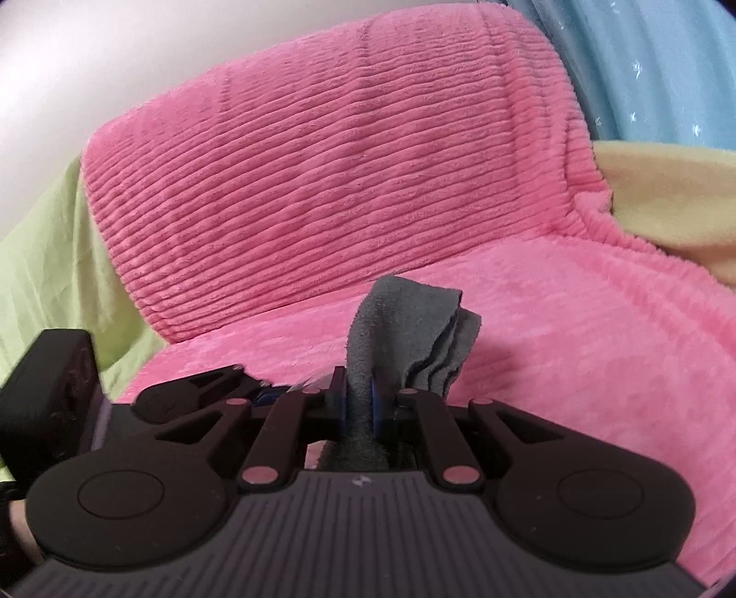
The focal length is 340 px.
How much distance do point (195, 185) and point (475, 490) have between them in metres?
0.471

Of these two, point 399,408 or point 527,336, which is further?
point 527,336

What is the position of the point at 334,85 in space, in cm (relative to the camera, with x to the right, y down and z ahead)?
(-3.3, -27.2, 39.6)

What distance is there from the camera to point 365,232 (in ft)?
1.489

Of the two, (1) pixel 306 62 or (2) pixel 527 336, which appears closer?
(2) pixel 527 336

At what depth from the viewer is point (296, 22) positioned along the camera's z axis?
479mm

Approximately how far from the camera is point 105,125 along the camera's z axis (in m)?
0.396

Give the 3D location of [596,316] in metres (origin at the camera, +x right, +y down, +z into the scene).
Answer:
(0.211, 0.021, 0.255)

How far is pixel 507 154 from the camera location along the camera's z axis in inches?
16.98

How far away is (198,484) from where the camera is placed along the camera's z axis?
0.157ft

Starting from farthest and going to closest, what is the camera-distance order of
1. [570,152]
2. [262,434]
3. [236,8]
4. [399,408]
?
[236,8] > [570,152] > [399,408] > [262,434]

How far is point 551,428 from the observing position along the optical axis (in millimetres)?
66

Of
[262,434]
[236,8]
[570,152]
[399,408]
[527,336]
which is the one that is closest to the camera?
[262,434]

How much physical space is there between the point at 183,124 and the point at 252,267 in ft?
0.756

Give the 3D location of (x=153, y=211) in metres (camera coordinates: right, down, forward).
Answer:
(-0.292, -0.116, 0.419)

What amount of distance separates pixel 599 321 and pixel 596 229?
0.186m

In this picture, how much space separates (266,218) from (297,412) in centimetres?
38.8

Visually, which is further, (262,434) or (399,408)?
(399,408)

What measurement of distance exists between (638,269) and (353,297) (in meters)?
0.341

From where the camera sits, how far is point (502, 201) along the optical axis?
450 millimetres

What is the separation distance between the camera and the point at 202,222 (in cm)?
43.2

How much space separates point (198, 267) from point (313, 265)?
166mm

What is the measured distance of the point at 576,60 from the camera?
37.6 centimetres
